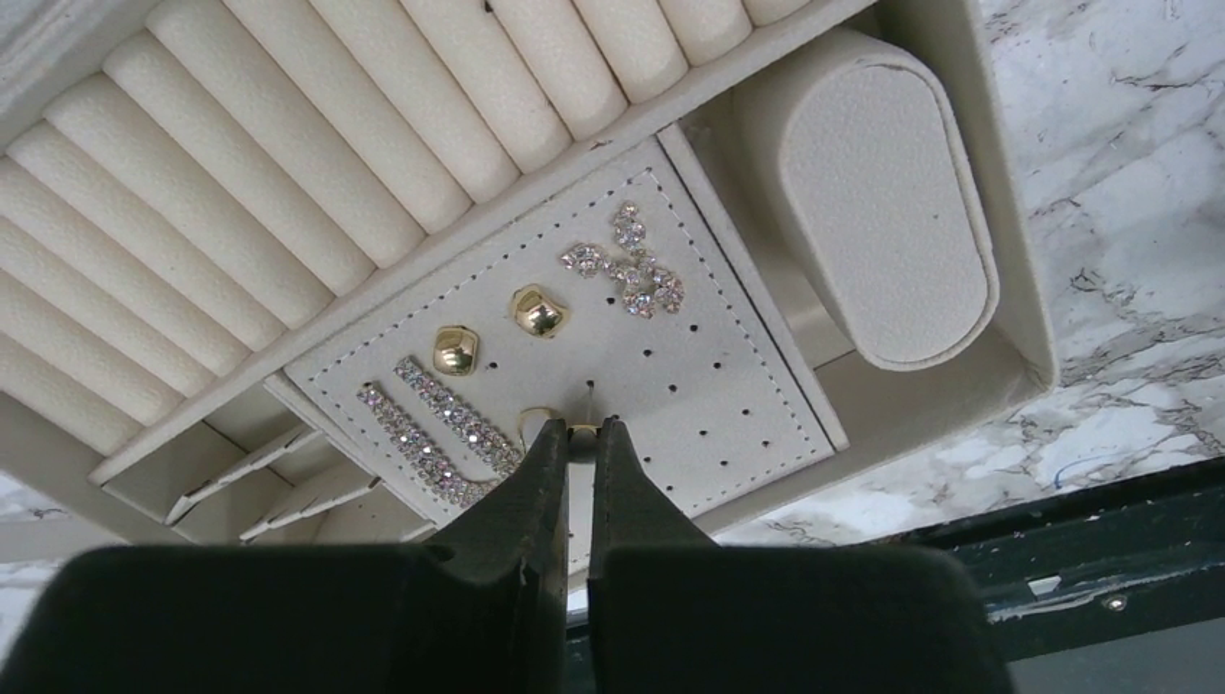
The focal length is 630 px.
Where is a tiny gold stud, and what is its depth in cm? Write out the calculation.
Position in the image: (457, 340)
Edge pixels: (452, 375), (459, 325)
Size in the image = sqrt((459 - 452)^2 + (375 - 325)^2) = 50 px
Physical size ≈ 1.2 cm
Depth = focal length * physical size / size in the image = 630 * 1.2 / 50 = 15.1 cm
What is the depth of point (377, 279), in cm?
13.5
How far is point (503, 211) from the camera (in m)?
0.12
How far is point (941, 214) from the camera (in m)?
0.12
